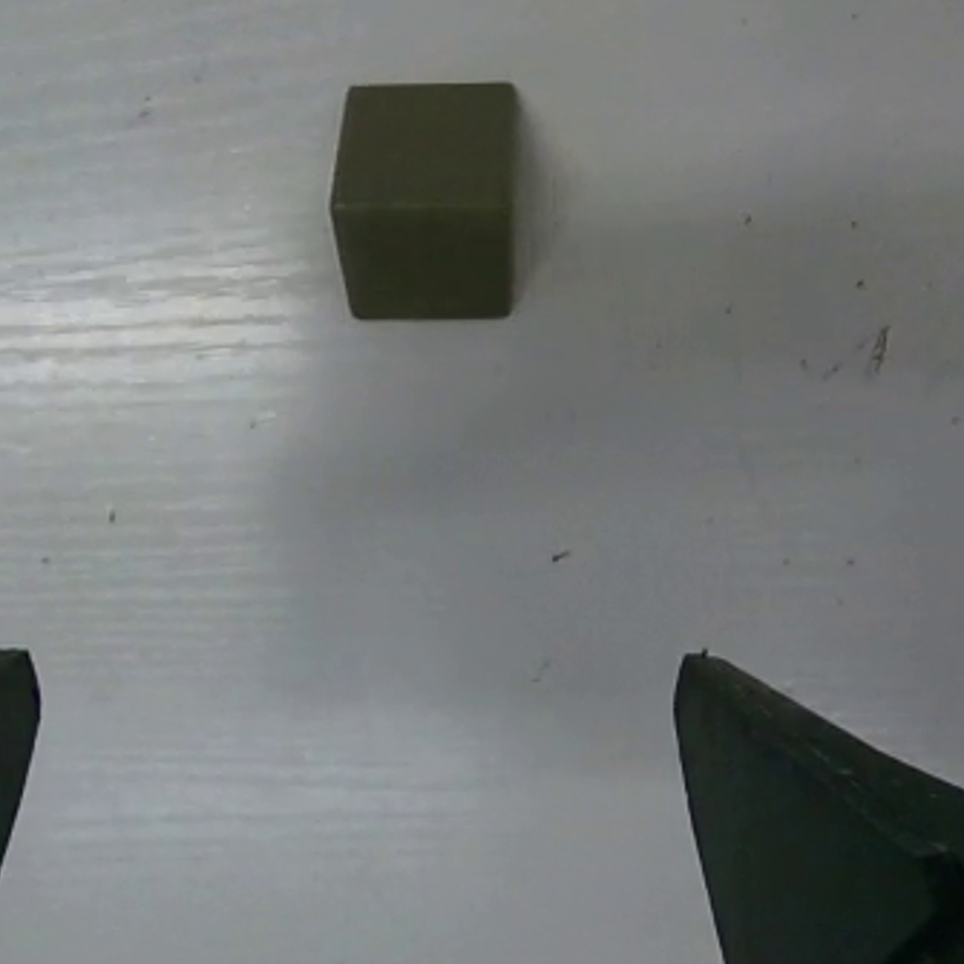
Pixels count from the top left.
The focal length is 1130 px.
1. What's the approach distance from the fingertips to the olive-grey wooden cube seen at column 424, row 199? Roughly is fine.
7 cm
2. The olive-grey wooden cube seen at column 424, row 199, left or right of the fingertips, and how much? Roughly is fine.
right: 1 cm
